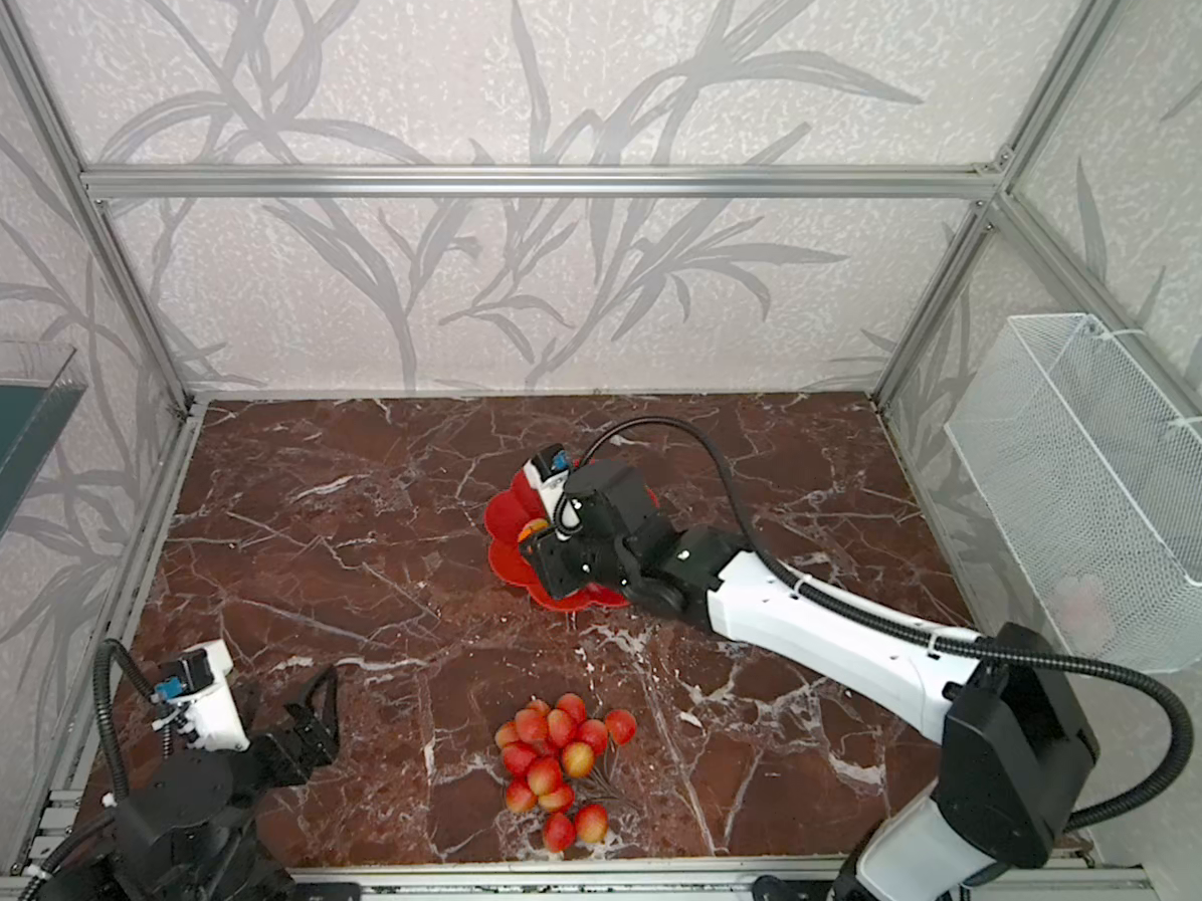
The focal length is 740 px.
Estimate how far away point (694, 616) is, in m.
0.605
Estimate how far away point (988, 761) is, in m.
0.434
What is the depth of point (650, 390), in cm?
123.8
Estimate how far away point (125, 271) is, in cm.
104.9
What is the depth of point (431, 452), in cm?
116.6
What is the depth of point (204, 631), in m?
0.968
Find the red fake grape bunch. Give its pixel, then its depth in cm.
(547, 746), 83.1 cm
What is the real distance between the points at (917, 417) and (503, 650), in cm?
79.5
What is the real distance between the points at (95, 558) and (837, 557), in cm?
104.4
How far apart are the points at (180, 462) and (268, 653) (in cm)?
39.9
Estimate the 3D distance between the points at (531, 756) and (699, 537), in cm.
35.5
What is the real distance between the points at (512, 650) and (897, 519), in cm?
60.8
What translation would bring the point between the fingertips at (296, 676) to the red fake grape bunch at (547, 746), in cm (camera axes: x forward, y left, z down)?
11.6, -24.9, 11.3
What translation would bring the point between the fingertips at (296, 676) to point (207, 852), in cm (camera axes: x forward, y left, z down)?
-18.8, 1.2, 7.1
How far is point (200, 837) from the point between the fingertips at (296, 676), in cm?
21.3
